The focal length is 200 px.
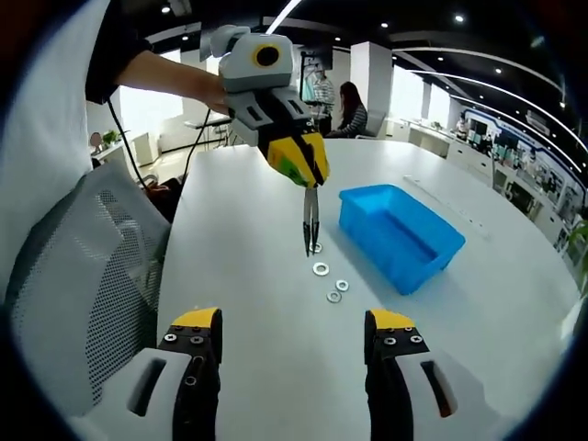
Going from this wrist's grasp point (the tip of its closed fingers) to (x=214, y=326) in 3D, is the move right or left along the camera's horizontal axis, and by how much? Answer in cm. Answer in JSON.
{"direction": "left", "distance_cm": 6.2}

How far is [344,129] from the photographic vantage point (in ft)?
6.313

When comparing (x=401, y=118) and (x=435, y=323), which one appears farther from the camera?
(x=401, y=118)

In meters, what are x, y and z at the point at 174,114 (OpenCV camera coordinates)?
(-2.611, -2.374, 3.088)

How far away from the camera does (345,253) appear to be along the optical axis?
0.246 metres

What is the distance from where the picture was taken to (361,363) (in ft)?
0.430

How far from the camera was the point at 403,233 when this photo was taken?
0.276 m

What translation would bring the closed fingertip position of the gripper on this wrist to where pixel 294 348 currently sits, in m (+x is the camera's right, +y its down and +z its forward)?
(-0.005, 0.048, 0.021)

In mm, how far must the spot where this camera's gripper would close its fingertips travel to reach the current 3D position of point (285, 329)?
53

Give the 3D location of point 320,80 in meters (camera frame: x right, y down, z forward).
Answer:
(0.259, -1.497, 1.602)

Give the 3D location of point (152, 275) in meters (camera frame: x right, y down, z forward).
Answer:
(-0.197, 0.070, 0.210)

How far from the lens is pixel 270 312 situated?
0.579 ft

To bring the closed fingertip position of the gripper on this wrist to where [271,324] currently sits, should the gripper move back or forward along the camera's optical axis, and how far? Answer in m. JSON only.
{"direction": "forward", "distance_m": 0.040}

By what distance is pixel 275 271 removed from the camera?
0.721ft

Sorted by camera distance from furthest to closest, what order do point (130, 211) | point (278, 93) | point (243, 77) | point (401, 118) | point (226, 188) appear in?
point (401, 118)
point (226, 188)
point (130, 211)
point (278, 93)
point (243, 77)

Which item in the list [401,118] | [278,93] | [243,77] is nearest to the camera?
[243,77]

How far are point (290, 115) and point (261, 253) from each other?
0.166 metres

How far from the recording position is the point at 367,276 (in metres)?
0.214

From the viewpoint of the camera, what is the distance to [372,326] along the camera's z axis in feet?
0.401

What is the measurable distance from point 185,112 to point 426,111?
6.217 m

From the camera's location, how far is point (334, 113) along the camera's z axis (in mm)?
2225

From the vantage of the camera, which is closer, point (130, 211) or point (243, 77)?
point (243, 77)

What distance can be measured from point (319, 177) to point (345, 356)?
158 millimetres

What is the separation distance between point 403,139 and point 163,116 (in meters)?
4.737

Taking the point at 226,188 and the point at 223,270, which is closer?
the point at 223,270

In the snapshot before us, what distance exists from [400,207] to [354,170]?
0.749 ft

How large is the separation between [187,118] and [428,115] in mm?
6316
